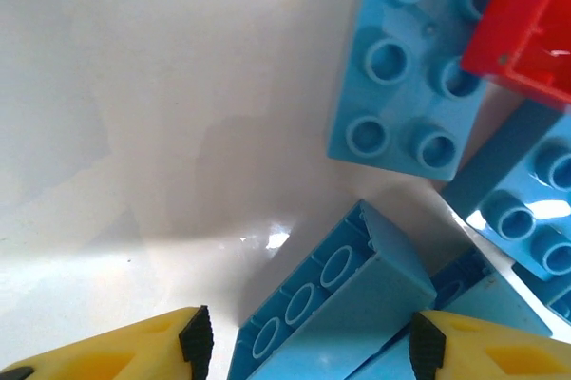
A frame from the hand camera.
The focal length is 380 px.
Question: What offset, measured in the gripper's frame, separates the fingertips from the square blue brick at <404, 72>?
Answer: 0.019 meters right; 0.060 meters up; 0.011 meters forward.

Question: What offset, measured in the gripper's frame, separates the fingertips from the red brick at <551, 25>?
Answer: 0.036 meters right; 0.070 meters up; 0.007 meters back.

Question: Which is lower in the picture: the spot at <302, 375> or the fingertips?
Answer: The spot at <302, 375>.

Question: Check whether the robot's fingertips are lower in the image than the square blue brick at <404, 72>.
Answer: Yes.

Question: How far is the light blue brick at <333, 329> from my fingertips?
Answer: About 0.007 meters.

